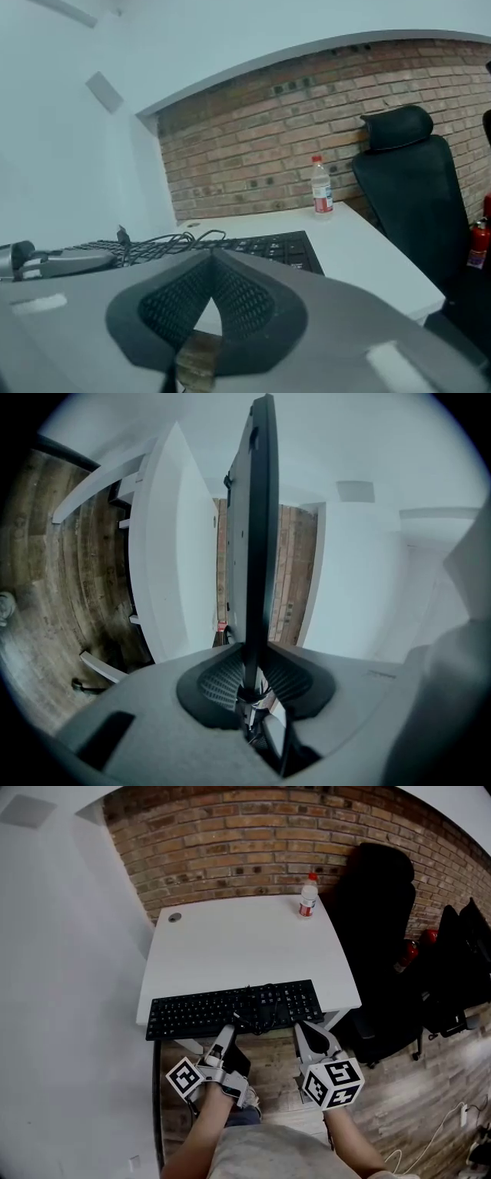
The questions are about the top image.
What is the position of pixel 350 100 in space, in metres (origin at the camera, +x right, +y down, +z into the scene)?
(0.529, -0.441, 0.677)

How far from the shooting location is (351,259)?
375 mm

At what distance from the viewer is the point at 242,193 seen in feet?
2.899

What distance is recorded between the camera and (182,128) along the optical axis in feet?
2.897

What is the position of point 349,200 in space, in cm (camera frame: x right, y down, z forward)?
(51.1, 3.2, 77.9)

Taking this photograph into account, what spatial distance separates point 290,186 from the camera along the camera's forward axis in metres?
0.825

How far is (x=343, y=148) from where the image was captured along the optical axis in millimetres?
736

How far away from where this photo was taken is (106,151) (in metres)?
0.698

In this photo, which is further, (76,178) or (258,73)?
(258,73)

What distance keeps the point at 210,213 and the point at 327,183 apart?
2.076ft

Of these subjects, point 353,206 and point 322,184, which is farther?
point 353,206

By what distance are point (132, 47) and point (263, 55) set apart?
834 millimetres

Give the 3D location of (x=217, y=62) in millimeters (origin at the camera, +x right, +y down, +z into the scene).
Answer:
(-104, -616, 605)

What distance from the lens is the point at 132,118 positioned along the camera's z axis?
29.40 inches

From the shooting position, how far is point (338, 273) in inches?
13.49

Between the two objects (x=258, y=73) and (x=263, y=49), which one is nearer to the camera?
(x=263, y=49)

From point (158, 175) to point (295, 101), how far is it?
0.885 meters

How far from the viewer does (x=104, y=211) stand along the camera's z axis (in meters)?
0.664

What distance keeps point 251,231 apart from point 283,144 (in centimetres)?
43.9

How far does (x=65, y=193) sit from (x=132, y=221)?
1.268 ft

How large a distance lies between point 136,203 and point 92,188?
0.249 meters
